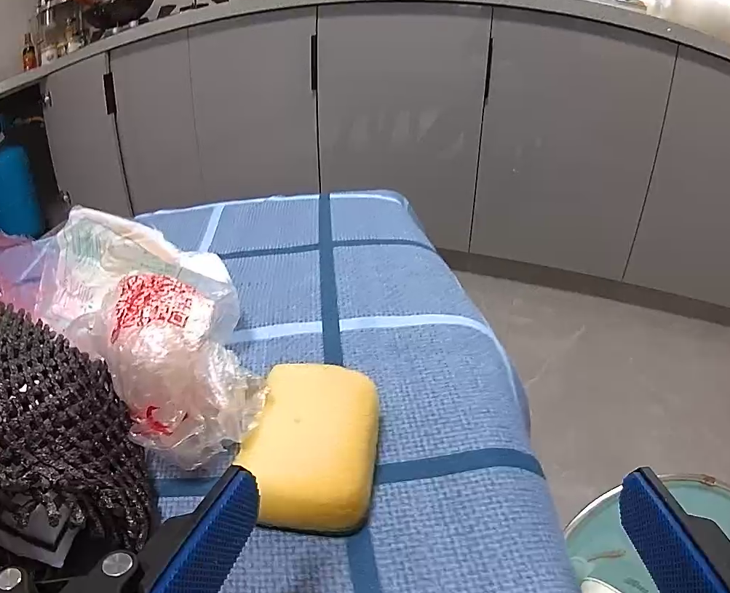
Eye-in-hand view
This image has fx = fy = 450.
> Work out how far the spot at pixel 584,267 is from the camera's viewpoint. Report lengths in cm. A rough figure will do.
From the lens, the spot at pixel 584,267 is about 108 cm away.
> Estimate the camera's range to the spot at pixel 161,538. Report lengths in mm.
In camera coordinates, the spot at pixel 161,538 has a depth of 76 mm.
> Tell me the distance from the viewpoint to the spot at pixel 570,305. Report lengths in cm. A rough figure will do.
From where the picture was taken, the spot at pixel 570,305 is about 110 cm away.
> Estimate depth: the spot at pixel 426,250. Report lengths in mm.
The camera sees the spot at pixel 426,250 at a depth of 350 mm.
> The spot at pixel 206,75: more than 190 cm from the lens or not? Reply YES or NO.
NO.
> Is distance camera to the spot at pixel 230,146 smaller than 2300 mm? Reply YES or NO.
YES.
